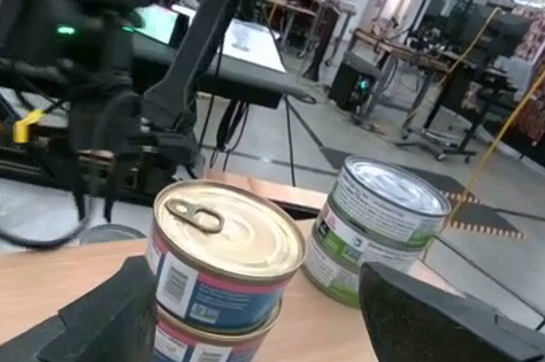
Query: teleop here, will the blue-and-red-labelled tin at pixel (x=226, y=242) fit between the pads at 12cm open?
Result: Yep
